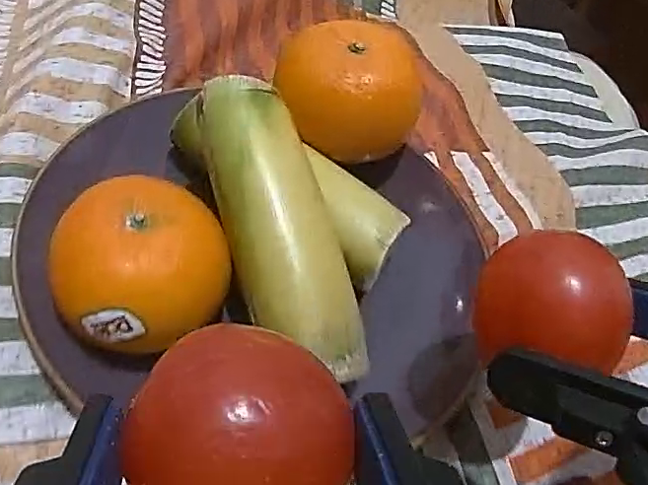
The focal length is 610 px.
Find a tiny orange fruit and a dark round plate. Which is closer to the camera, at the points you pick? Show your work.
Tiny orange fruit: pixel (138, 253), depth ~ 18.8 cm
Dark round plate: pixel (417, 302), depth ~ 24.3 cm
Comparison: 18.8 < 24.3
Closer to the camera: tiny orange fruit
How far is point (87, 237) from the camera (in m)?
0.190
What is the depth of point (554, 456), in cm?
20.6
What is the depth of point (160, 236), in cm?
19.3
